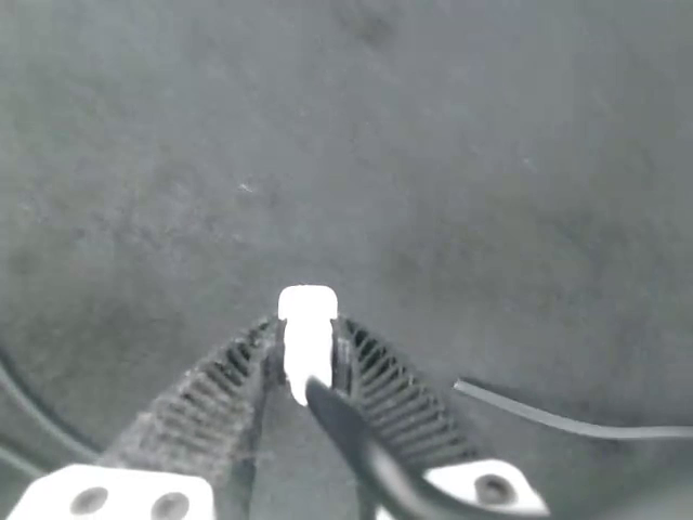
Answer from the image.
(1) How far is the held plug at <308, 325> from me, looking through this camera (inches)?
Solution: 4.8 in
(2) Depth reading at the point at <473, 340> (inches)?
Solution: 7.5 in
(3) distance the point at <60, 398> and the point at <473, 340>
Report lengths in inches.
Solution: 6.3 in
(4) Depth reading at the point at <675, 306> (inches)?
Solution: 7.6 in
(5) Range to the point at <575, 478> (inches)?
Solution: 7.9 in
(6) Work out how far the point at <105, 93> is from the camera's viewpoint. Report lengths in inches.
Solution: 6.9 in
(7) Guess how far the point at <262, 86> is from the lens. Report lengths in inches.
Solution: 6.9 in
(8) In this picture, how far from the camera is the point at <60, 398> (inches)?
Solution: 7.3 in
